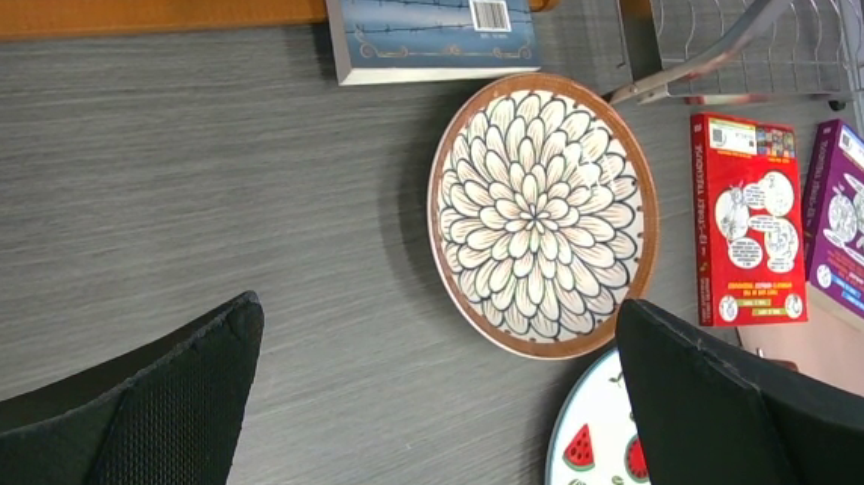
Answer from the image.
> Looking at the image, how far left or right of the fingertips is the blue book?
left: 2.8 cm
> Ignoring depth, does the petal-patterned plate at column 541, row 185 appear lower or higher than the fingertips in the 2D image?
higher
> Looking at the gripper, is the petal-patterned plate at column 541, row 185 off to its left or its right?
right
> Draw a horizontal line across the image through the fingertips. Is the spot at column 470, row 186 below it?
nope
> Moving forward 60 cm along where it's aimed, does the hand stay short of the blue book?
nope
